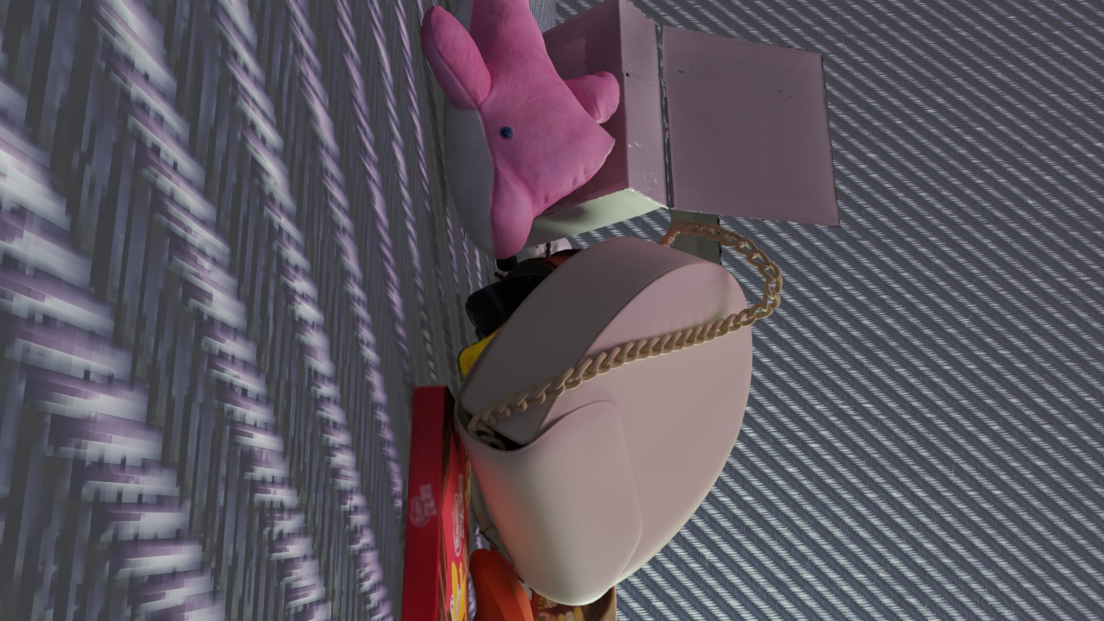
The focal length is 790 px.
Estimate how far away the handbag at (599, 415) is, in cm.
49.8
